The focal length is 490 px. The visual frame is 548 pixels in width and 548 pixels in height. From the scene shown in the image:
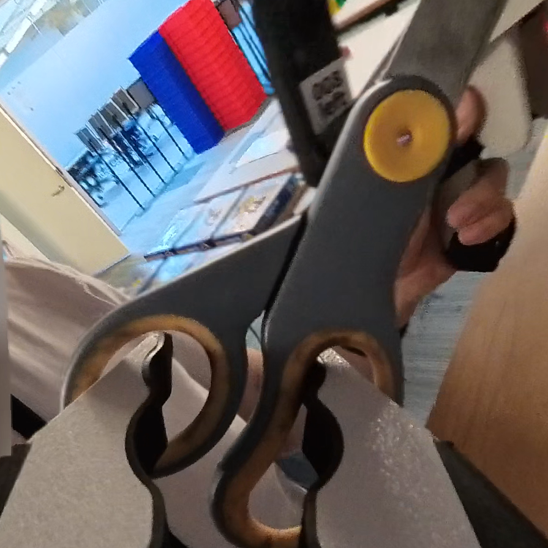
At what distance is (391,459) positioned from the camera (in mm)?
86

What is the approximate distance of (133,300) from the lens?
0.11 meters

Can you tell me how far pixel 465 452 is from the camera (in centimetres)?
26.5

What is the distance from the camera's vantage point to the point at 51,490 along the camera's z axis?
7.5 cm

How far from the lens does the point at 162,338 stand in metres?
0.13

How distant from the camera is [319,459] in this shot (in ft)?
0.33

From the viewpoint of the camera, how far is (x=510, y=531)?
71mm
